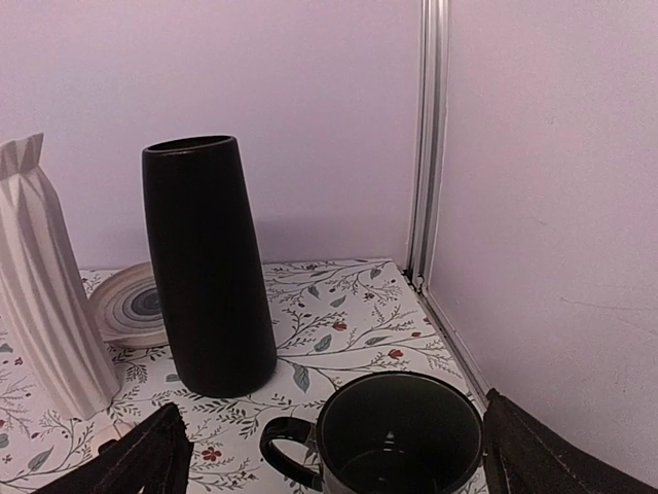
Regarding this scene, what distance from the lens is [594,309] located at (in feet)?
0.666

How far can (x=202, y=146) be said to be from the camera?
0.210 m

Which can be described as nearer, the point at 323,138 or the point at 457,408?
the point at 457,408

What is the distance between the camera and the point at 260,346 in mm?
281

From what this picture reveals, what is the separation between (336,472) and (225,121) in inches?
16.92

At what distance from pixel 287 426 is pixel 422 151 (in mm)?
407

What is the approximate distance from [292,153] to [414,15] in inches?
10.39

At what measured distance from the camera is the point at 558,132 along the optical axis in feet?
0.758

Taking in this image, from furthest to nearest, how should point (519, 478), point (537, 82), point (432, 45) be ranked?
point (432, 45)
point (537, 82)
point (519, 478)

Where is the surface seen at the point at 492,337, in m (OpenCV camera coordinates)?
(0.179, 0.101, 0.349)

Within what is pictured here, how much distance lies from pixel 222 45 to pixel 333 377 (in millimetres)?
421

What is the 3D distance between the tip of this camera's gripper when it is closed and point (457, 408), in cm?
12.4

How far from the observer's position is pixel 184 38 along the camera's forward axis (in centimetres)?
38.6

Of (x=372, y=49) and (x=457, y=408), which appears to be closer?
(x=457, y=408)

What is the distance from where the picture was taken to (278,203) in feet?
1.622

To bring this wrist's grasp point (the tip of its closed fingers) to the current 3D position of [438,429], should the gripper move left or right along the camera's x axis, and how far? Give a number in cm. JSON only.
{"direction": "right", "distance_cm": 6.7}

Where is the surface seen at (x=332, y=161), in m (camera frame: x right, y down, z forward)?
(0.003, -0.117, 0.479)

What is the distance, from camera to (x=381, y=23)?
408 mm

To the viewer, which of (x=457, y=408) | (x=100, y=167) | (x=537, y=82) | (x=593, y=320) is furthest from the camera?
(x=100, y=167)

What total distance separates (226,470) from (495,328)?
0.298 metres

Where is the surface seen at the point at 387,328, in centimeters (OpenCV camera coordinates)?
(6.3, 9.2, 37.9)

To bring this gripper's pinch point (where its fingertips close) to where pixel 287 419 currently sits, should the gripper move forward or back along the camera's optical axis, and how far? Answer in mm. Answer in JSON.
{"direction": "forward", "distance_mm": 86}

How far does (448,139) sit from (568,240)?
0.247m

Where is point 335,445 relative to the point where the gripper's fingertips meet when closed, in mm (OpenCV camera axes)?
(2, 71, 100)

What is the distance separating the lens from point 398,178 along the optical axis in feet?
1.640

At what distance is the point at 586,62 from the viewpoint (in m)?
0.184
